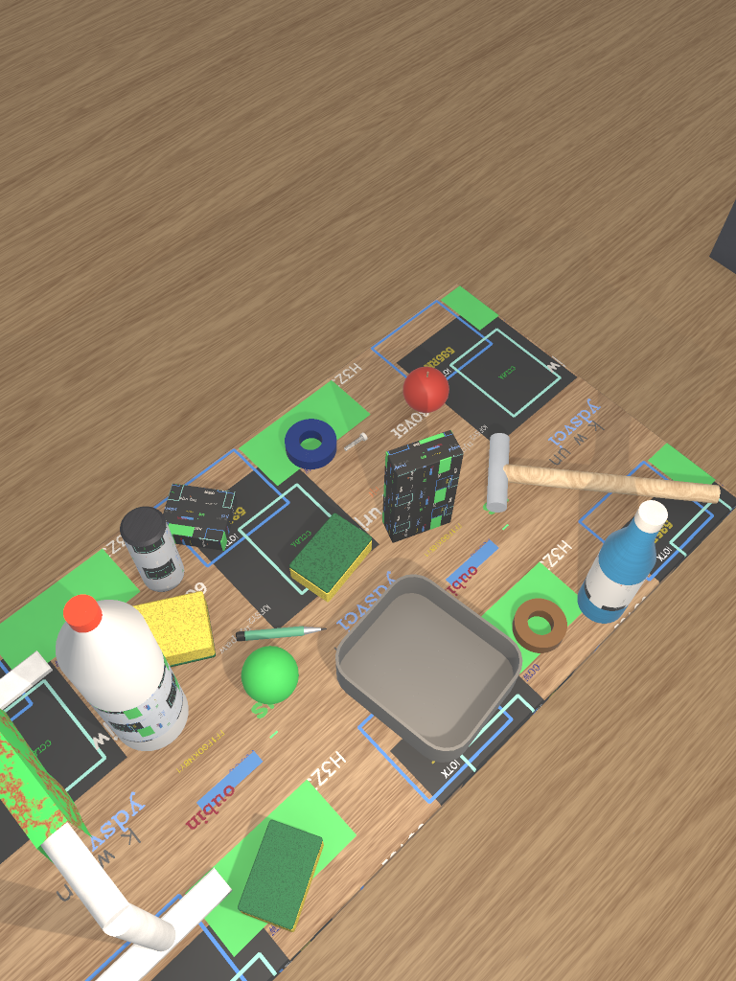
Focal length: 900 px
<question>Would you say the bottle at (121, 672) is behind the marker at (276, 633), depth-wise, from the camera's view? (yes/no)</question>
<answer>No</answer>
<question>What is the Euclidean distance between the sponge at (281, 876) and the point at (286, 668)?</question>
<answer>9in</answer>
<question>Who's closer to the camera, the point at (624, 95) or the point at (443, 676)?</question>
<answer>The point at (443, 676)</answer>
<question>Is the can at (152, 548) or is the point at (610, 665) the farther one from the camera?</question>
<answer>The point at (610, 665)</answer>
